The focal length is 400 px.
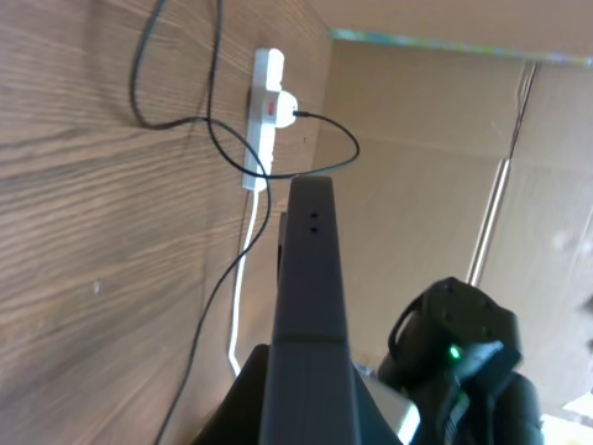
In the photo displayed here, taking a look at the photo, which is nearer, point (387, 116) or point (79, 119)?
point (79, 119)

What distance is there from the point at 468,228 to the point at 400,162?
0.22 meters

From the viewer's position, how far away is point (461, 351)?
0.26 metres

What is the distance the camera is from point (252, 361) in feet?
0.27

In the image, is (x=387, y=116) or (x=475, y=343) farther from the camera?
(x=387, y=116)

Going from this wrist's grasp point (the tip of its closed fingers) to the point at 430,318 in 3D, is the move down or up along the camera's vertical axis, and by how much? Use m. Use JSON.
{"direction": "down", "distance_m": 0.029}

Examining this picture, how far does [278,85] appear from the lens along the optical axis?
601 millimetres

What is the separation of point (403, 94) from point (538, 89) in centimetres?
27.9

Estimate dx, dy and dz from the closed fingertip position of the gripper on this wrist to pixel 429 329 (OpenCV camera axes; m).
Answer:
(0.091, 0.037, 0.173)

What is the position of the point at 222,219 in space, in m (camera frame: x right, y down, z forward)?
(-0.105, -0.004, 0.571)

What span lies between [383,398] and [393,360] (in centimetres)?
10.1

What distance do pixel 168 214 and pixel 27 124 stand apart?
19.1 centimetres

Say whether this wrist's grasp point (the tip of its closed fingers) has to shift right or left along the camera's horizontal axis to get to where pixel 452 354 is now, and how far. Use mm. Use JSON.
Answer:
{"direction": "right", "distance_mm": 105}

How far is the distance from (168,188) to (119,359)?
18.2 centimetres

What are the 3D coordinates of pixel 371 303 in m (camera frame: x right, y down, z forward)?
(0.192, 0.209, 1.042)

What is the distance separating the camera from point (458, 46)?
0.87m

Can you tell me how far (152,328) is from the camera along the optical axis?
0.45 m

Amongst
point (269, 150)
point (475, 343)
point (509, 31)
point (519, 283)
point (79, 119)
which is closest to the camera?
point (475, 343)

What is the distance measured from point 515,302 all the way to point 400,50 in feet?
2.12

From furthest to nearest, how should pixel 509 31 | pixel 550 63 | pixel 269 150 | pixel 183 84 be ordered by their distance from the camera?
pixel 550 63 → pixel 509 31 → pixel 269 150 → pixel 183 84

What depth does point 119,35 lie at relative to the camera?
313 millimetres

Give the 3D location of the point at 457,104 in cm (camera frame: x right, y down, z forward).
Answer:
(36.5, -26.7, 91.7)

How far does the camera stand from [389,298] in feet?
3.37

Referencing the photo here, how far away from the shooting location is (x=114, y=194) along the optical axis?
1.133ft

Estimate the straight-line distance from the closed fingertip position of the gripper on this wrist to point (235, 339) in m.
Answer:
0.67

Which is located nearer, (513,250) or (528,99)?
(528,99)

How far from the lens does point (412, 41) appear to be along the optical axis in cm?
90.0
